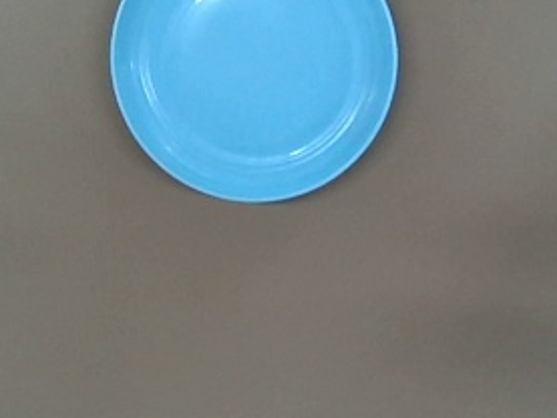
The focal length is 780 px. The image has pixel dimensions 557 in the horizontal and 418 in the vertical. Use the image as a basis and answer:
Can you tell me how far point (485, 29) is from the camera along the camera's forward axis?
0.55 meters

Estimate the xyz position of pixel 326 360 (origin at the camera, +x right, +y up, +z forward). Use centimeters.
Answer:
(3.8, -11.7, 61.0)

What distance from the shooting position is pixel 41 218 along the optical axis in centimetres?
59.5

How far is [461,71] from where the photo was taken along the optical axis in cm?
55.3

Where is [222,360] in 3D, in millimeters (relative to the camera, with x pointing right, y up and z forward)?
(-44, -118, 615)

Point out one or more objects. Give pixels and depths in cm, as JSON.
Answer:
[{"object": "blue plate", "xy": [256, 55], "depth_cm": 55.2}]

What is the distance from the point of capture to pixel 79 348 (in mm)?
619

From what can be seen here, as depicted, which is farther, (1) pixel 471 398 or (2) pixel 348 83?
(1) pixel 471 398

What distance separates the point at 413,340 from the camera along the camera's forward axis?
0.60m

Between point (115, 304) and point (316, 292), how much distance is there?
0.510ft

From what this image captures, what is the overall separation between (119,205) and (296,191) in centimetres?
13.6

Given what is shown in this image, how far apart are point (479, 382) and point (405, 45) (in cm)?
26.6

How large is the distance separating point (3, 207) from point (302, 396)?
273 mm

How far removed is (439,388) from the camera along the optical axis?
24.04 inches

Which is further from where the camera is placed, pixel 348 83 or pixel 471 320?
pixel 471 320

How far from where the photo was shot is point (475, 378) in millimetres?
607

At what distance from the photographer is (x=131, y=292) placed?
605 millimetres
